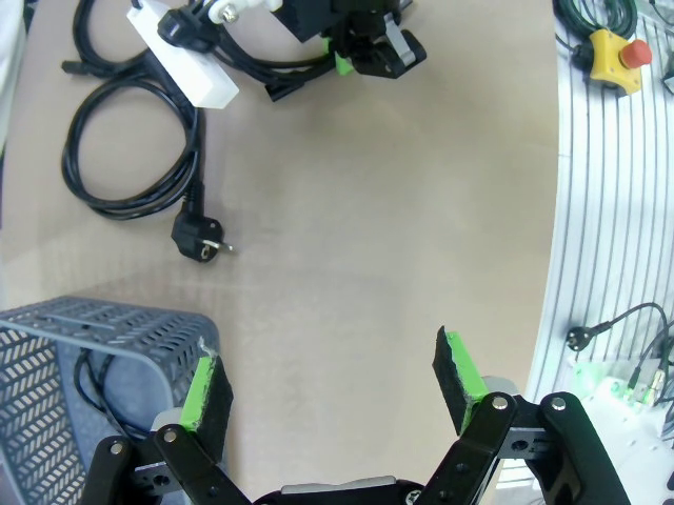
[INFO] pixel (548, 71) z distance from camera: 295mm
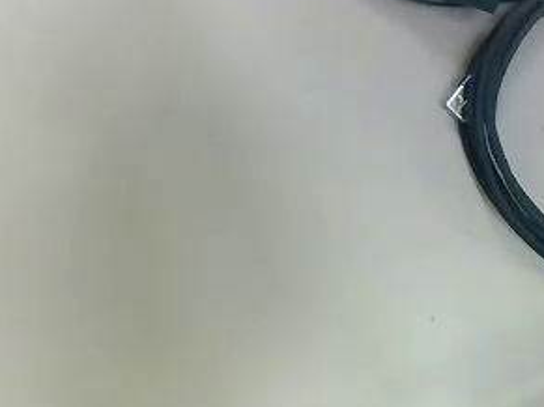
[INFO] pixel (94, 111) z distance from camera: 306mm
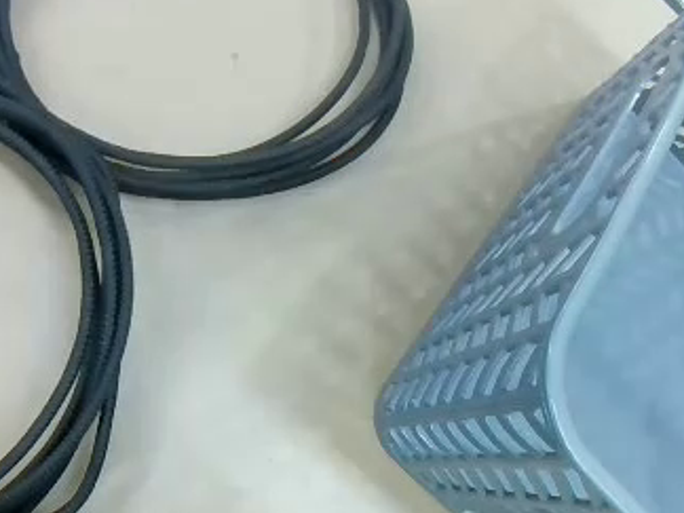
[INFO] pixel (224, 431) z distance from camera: 249mm
